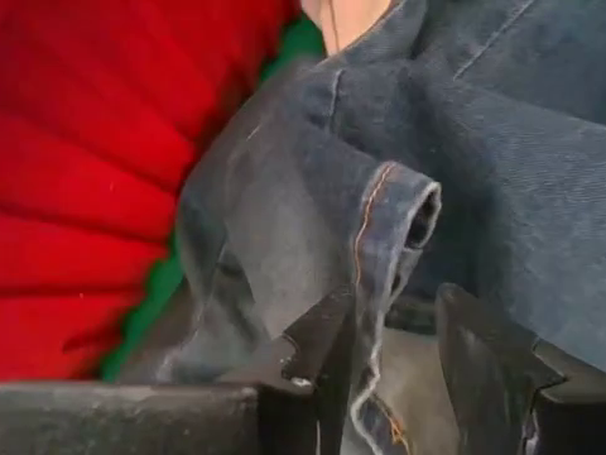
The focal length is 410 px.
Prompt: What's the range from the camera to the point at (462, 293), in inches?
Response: About 3.7 in.

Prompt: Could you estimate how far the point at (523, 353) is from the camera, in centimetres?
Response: About 6.3 cm.

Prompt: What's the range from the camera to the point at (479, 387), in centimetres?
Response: About 7.2 cm.

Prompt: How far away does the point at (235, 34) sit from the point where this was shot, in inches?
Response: About 9.5 in.

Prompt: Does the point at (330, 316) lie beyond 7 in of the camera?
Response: No.

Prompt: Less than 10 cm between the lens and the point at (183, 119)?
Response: No.

